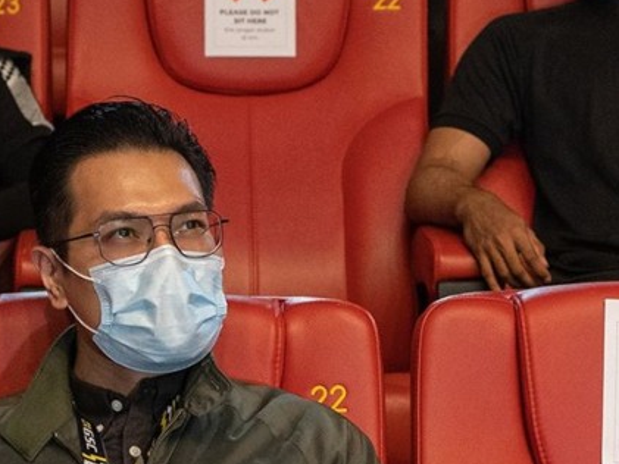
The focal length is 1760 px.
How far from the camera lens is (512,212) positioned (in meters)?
2.20

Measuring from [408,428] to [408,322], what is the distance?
300 millimetres

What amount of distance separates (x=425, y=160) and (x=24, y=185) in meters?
0.53

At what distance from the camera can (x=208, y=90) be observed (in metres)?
2.43

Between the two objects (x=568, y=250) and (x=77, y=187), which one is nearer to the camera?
(x=77, y=187)

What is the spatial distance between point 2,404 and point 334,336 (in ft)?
1.08

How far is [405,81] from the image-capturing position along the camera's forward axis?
2446 millimetres

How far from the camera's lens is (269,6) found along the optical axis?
95.8 inches

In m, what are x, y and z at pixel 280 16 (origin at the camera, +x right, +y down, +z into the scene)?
(-0.04, -0.30, 2.43)

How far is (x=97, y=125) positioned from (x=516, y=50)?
0.92 meters

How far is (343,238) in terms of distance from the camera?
2.39 meters

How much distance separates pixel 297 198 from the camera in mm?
2398

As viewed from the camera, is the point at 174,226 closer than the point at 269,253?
Yes

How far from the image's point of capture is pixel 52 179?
1669mm

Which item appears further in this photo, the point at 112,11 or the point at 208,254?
the point at 112,11

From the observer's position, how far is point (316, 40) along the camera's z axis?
244 centimetres

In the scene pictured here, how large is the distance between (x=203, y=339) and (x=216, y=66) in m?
0.90

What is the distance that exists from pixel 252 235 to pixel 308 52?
272 mm

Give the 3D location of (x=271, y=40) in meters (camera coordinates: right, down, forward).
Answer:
(-0.05, -0.27, 2.43)

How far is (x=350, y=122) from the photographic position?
7.96 feet

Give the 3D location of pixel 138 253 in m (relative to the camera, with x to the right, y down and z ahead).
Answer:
(-0.16, 0.02, 1.61)
